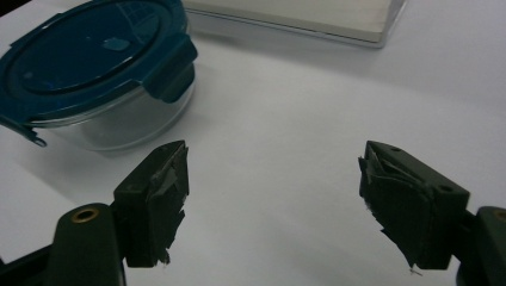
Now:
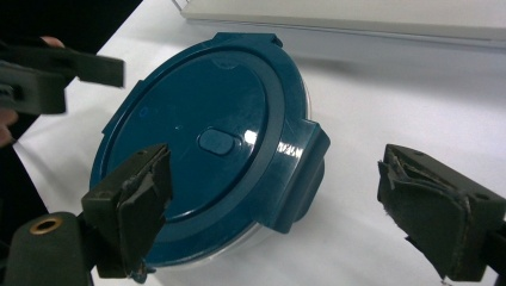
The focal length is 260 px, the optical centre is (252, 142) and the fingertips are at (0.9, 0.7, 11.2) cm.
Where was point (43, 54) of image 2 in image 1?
out of view
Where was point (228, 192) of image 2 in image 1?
[116, 71]
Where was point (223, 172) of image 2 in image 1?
[116, 60]
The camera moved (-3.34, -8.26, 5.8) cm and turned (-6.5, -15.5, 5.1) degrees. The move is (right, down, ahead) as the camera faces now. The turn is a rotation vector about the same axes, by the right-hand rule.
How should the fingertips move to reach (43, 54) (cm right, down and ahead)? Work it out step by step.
Match in image 1: out of view, so can't triangulate
Depth ~ 19.6 cm
Right of the camera ~ -15.9 cm
Down from the camera ~ -6.8 cm
Offset = (right, down, depth) - fingertips = (-15.9, -6.8, 19.6) - (0.9, 0.7, 11.2) = (-16.8, -7.5, 8.4) cm
Is that point where the fingertips would close? no
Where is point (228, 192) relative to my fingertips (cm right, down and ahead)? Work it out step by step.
Match in image 1: (116, 71)
Lens distortion: small
Corrected for the turn = (116, 71) rotated by (6.5, 15.5, -5.1) degrees = (187, 56)
Shift in y = 56 - 192 = -136 px
Pixels from centre = 56 - 142 = -86 px
Depth = (focal length * move down - pixels from centre * move ahead) / shift = (260 * (-8.26) - (-86) * 5.8) / (-136) = (-2147.6 - (-498.8)) / (-136) = -1648.8 / (-136) = 12.1 cm
Right of the camera = (x - centre x) * depth / focal length = (228 - 252) * 12.1 / 260 = -1.1 cm
Down from the camera = (y - centre y) * depth / focal length = (192 - 142) * 12.1 / 260 = 2.3 cm
Offset = (right, down, depth) - fingertips = (-1.1, 2.3, 12.1) - (0.9, 0.7, 11.2) = (-2.0, 1.6, 0.9) cm
Is that point where the fingertips would close? no
